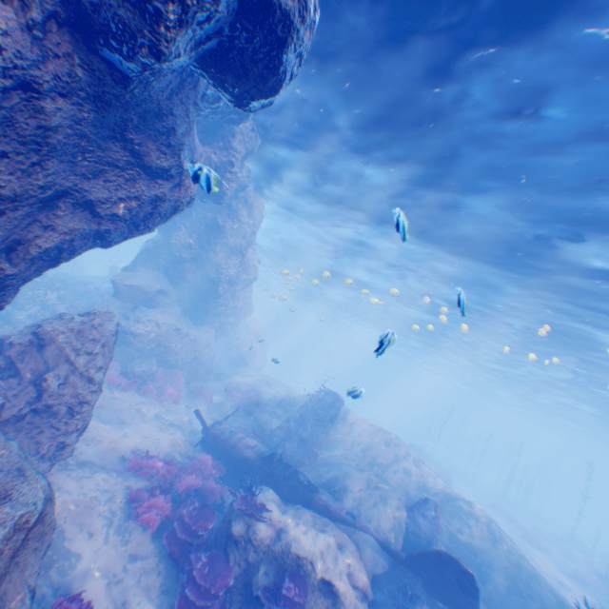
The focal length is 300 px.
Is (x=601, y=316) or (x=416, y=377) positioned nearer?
(x=601, y=316)

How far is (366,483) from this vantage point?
11.1 meters

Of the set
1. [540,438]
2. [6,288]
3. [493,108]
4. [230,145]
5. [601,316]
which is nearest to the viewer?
[6,288]

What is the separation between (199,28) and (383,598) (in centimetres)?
1307

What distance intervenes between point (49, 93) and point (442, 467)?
114 feet

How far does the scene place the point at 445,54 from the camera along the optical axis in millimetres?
7156

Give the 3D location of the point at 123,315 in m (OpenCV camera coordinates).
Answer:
(-9.65, 0.58, 16.20)

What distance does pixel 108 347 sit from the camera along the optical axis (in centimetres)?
859

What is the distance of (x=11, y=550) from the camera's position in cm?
432

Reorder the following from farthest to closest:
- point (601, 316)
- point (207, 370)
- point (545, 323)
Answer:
point (207, 370), point (545, 323), point (601, 316)

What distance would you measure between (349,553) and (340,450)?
7.02 m

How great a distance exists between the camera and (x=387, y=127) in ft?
32.4

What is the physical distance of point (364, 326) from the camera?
45.3 metres

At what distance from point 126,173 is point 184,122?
167 cm

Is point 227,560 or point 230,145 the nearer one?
point 227,560

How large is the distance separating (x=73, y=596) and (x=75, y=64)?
9.37 m

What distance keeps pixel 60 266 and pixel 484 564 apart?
35879 mm

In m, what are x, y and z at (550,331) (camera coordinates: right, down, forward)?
(14.53, 1.60, 17.98)

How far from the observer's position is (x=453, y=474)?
39.3 meters

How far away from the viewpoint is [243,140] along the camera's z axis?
1260cm

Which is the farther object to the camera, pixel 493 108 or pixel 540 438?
pixel 540 438

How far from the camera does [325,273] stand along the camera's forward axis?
61.1 ft

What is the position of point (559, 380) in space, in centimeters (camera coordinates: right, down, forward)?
(2143, 637, 2564)
